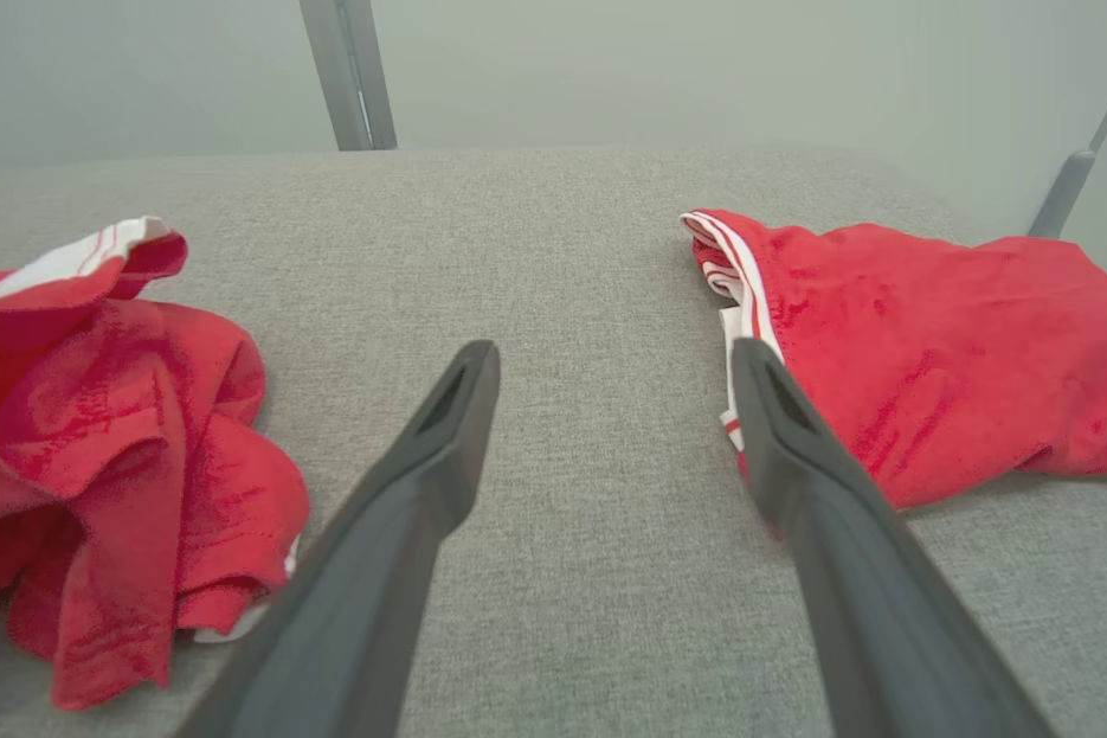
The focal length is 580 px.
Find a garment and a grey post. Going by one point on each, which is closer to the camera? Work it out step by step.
Garment: pixel (14, 454), depth: about 12.9 cm
Grey post: pixel (333, 17), depth: about 63.8 cm
Compare the depths: 12.9 < 63.8
Closer to the camera: garment
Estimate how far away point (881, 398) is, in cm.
19.9
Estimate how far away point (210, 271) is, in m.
0.285
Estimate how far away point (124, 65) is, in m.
0.646
